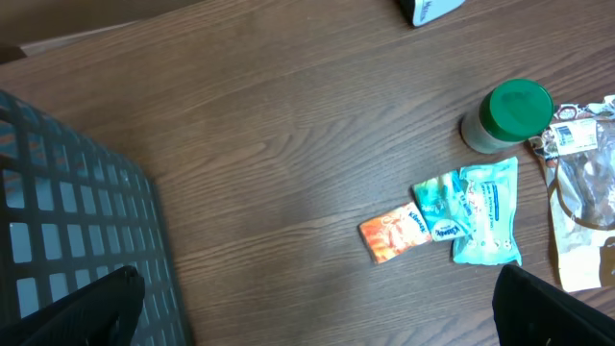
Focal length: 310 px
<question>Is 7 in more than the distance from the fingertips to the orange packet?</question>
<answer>no</answer>
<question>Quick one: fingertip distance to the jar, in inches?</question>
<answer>about 13.2 in</answer>
